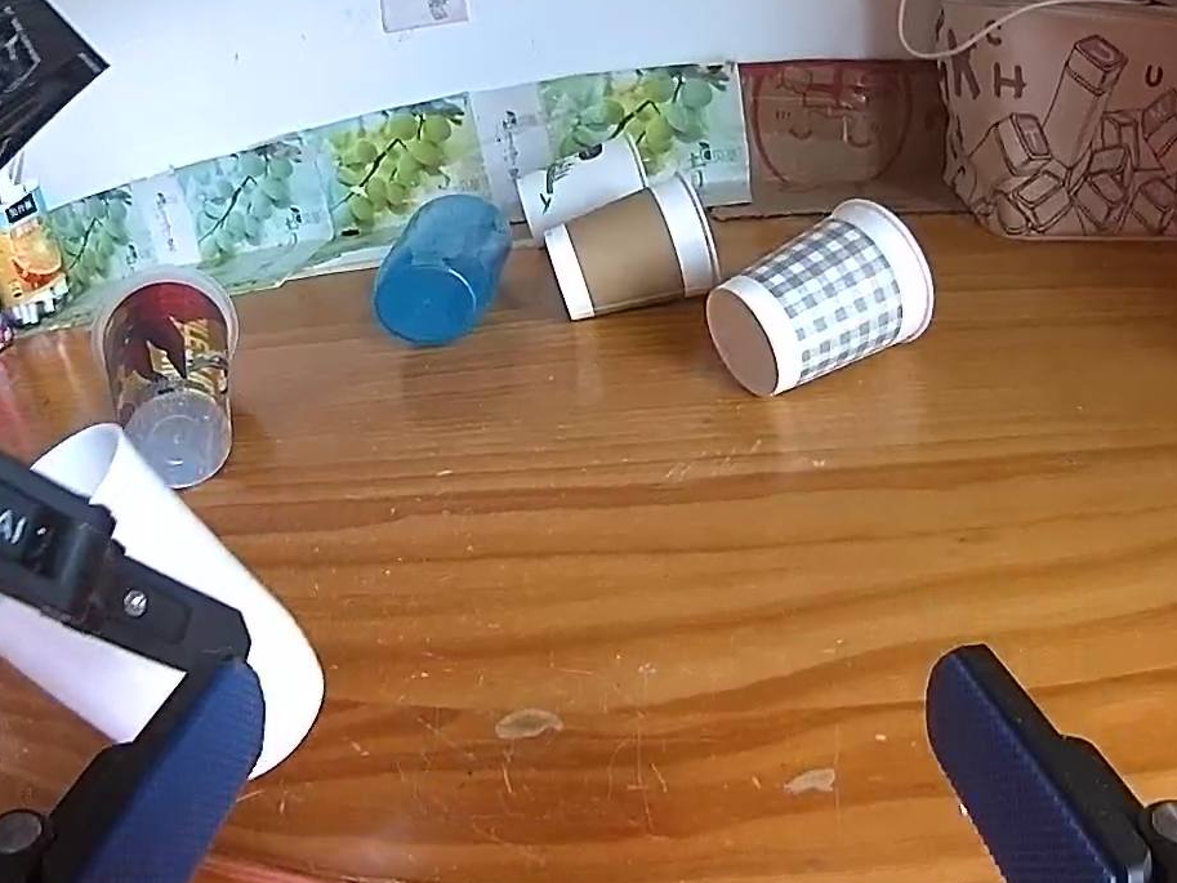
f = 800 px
### Estimate the large printed cup seen at 847,290's real width, not how big it looks in the image. Measure in centimeters.
5.8 centimeters

### From the brown paper cup seen at 640,250, how far is the large printed cup seen at 847,290? Measure in centimeters.
12.7 centimeters

### How broad is the brown paper cup seen at 640,250? Measure in centimeters.
5.8 centimeters

### Depth estimate for the brown paper cup seen at 640,250, please. Measure in centimeters.
40.6 centimeters

### Between the large printed cup seen at 847,290 and the white cup seen at 110,686, what's closest to the camera?
the white cup

